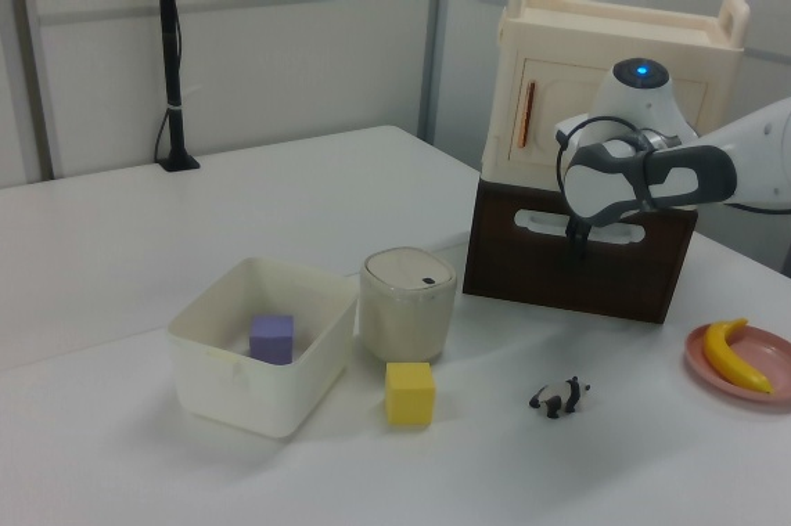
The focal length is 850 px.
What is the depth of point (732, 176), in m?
0.85
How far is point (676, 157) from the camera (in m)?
0.89
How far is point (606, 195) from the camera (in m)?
0.99
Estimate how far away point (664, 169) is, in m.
0.91
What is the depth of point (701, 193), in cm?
87.9
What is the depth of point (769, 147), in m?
0.82
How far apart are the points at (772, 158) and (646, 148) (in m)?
0.21
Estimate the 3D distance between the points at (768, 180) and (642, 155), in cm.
15.2
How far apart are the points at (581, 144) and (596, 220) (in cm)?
16.1
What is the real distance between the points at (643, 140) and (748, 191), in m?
0.20
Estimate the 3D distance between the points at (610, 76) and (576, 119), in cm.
15.3
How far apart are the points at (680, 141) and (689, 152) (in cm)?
15.9
